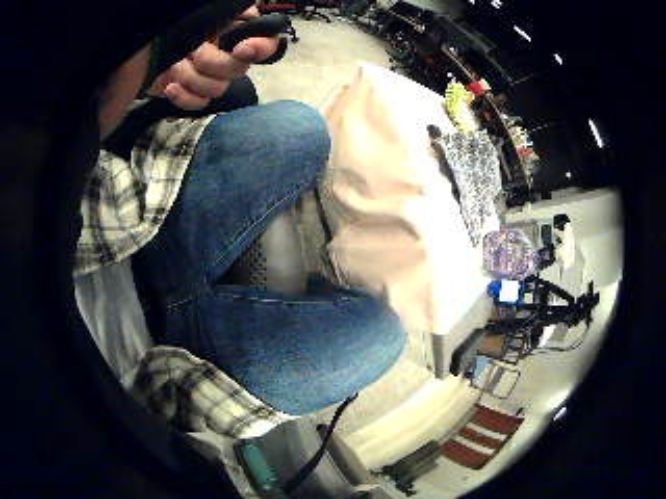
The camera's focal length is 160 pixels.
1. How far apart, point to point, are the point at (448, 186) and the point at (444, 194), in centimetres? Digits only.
2.7
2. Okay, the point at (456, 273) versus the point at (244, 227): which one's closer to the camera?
point at (244, 227)
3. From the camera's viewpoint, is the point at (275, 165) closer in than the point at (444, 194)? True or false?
True.
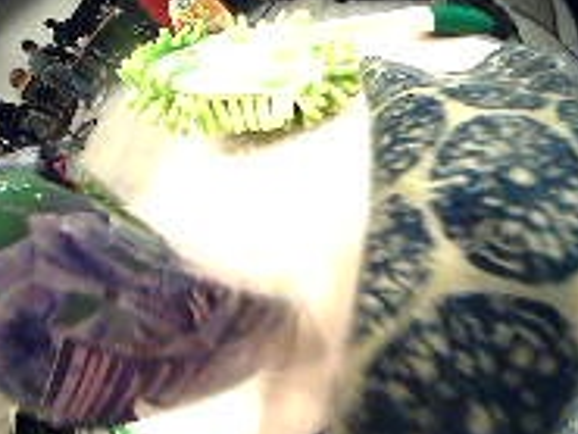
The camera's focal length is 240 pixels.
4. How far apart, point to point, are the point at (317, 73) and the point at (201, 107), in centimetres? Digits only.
8.2
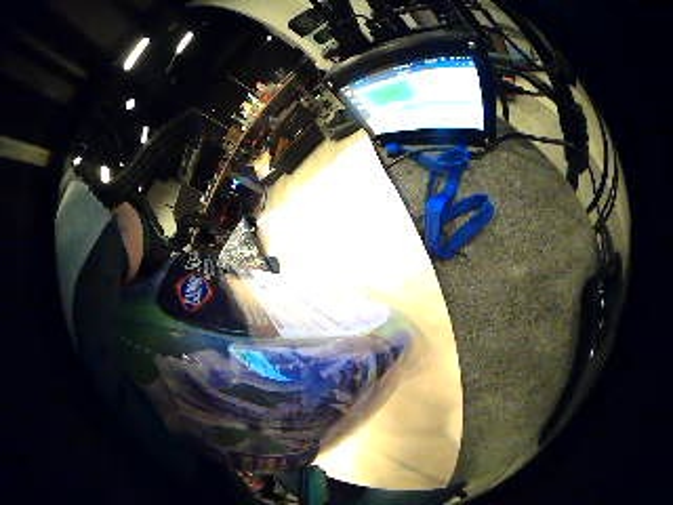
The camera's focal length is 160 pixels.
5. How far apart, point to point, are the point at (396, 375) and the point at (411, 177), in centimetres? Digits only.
16.7
